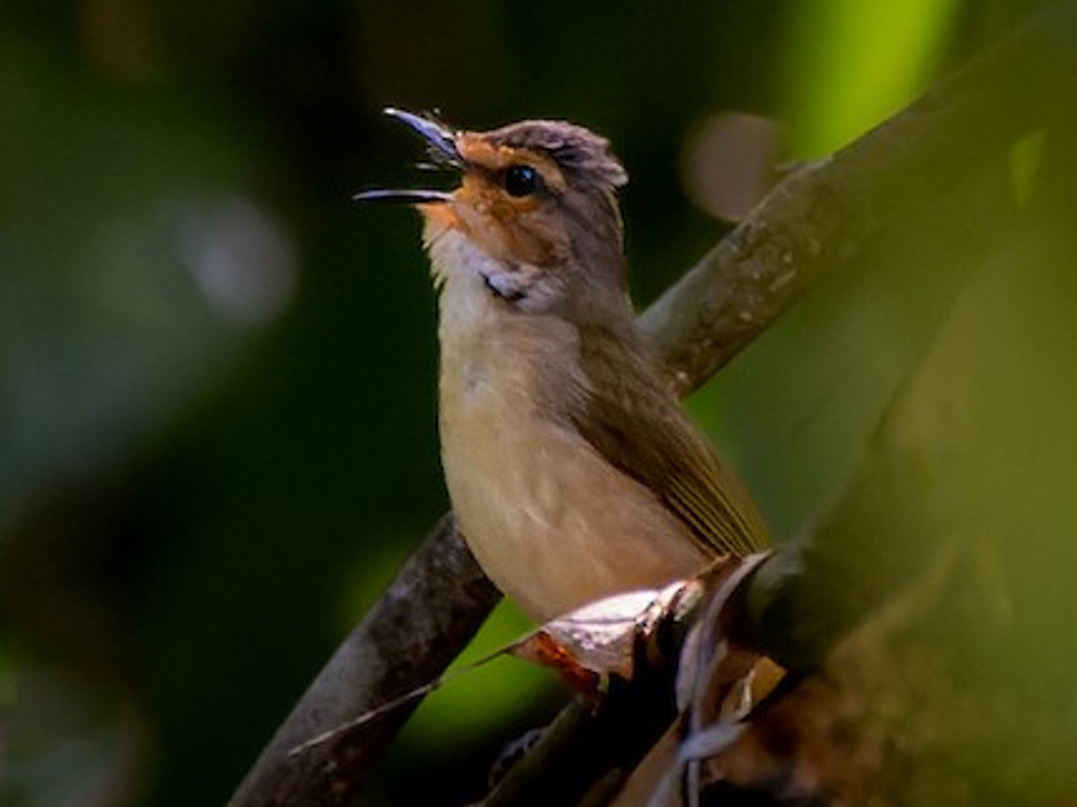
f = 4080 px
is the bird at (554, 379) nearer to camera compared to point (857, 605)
No.
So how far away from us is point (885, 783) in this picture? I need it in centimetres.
60.3cm.
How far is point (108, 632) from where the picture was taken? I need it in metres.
0.921m.
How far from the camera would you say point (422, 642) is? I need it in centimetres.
86.1cm.
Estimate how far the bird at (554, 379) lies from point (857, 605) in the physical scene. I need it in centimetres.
27.7cm.
